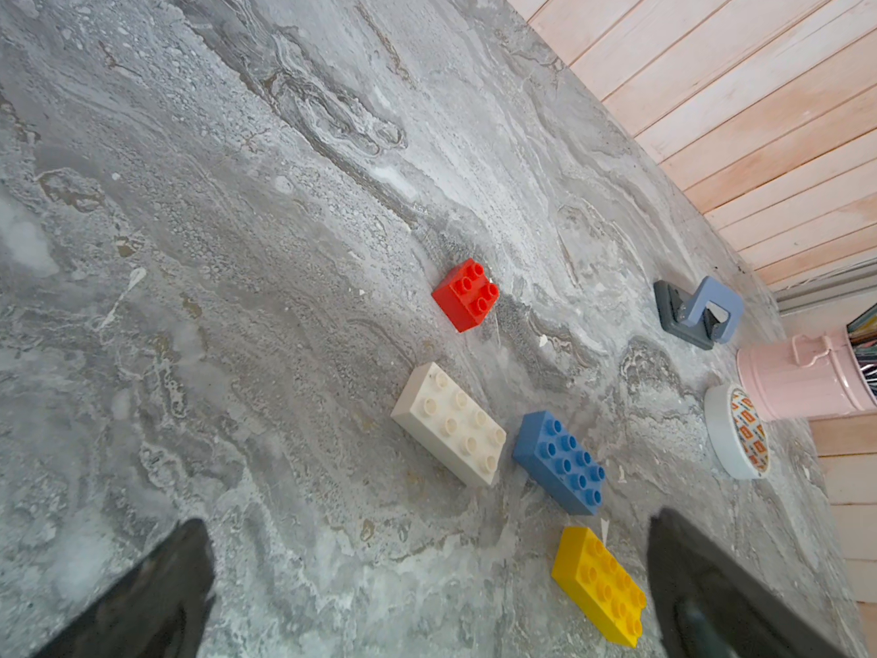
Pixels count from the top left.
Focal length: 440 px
how far ahead along the gripper direction is the red square brick at 466,295
Close to 185 mm.
How far to the side of the end effector does the red square brick at 466,295 lie?
From here, 23 mm right.
